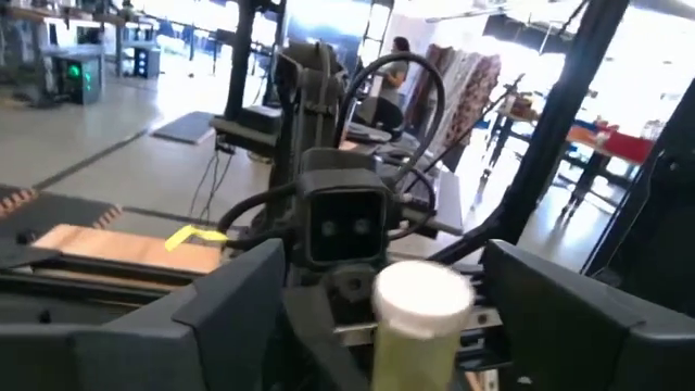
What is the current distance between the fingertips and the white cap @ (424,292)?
0.019 metres
